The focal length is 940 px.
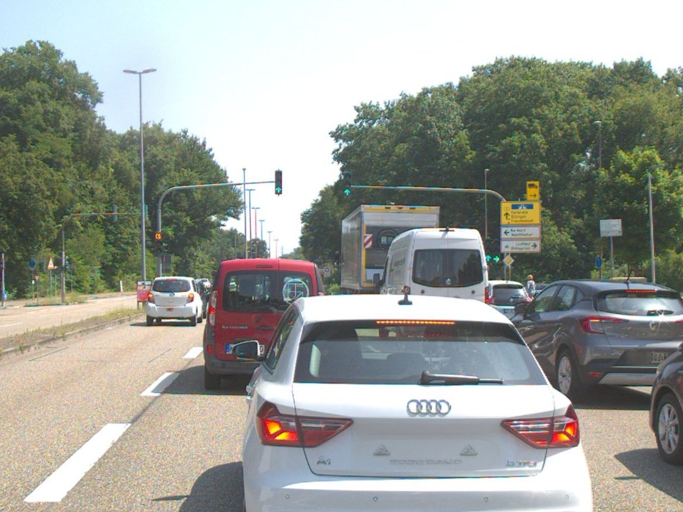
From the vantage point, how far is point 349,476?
4.22 meters

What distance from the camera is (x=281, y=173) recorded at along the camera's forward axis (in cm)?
4721

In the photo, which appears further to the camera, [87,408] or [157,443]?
[87,408]

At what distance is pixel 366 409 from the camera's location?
4.26 m

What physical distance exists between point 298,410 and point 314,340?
0.42 metres

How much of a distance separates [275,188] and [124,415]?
1466 inches

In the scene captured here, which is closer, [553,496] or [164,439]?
[553,496]

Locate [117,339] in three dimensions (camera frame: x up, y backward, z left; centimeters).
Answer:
(-198, -2331, 560)

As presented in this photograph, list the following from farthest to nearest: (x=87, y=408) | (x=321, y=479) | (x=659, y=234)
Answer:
(x=659, y=234) > (x=87, y=408) > (x=321, y=479)

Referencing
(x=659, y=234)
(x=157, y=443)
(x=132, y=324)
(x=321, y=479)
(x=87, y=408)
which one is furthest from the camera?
(x=659, y=234)

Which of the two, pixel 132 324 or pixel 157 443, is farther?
pixel 132 324

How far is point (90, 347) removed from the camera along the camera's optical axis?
67.2 ft

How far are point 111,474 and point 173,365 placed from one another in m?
9.43

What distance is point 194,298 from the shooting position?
97.0ft

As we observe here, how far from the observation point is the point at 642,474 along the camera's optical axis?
7.66m

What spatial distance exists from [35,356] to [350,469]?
15.1m

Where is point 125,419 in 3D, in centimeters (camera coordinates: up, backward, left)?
(-167, -1001, 232)

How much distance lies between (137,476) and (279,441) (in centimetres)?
324

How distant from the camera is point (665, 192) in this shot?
4759cm

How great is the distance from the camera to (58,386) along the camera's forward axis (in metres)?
13.1

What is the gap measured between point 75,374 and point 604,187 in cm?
3902

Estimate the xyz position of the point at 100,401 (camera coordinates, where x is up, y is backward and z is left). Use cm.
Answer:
(-172, -1152, 297)

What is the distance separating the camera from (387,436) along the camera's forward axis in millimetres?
4358
